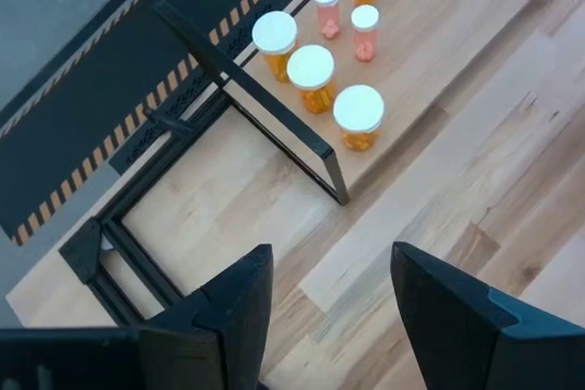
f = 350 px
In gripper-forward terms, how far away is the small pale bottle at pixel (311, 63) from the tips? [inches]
The small pale bottle at pixel (311, 63) is 10.3 in ahead.
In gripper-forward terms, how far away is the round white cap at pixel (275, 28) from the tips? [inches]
The round white cap at pixel (275, 28) is 11.3 in ahead.
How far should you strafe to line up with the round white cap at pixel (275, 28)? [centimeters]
3.4 cm left, roughly.
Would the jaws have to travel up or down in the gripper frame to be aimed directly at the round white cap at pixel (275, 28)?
For pointing at the round white cap at pixel (275, 28), the required vertical shift in the end effector's frame is up.
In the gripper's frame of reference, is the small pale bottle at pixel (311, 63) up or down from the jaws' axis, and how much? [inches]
The TCP, moving up or down in the gripper's frame to center on the small pale bottle at pixel (311, 63), needs to go 2.5 in up.
